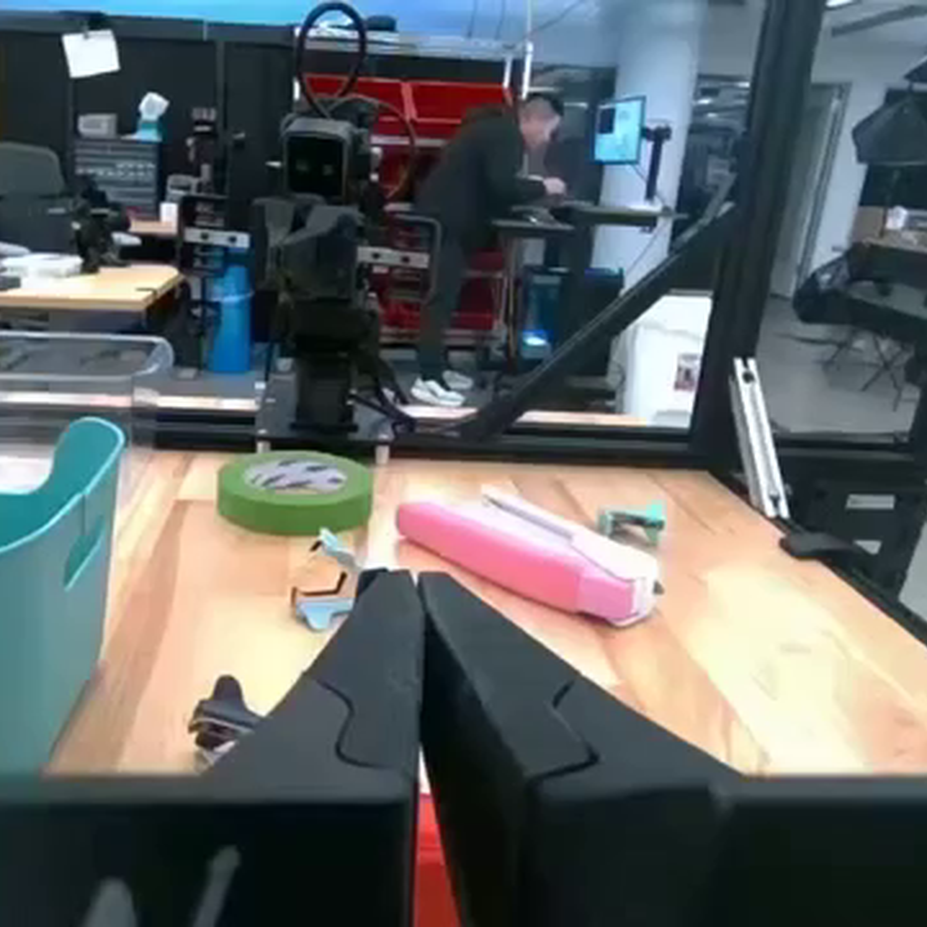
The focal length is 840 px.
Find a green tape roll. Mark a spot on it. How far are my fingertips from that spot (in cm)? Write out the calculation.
Where the fingertips would meet: at (421, 617), depth ≈ 11.0 cm
Green tape roll: at (294, 493), depth ≈ 61.3 cm
Ahead = object depth - fingertip depth = 61.3 - 11.0 = 50.3 cm
Right of the fingertips ≈ -4.6 cm
Down from the fingertips ≈ -0.3 cm
Distance = sqrt(ahead^2 + right^2 + down^2) = sqrt(50.3^2 + (-4.6)^2 + (-0.3)^2) = 50.5 cm
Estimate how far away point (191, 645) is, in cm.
45.3
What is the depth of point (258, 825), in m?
0.04
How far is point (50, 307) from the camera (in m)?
1.96
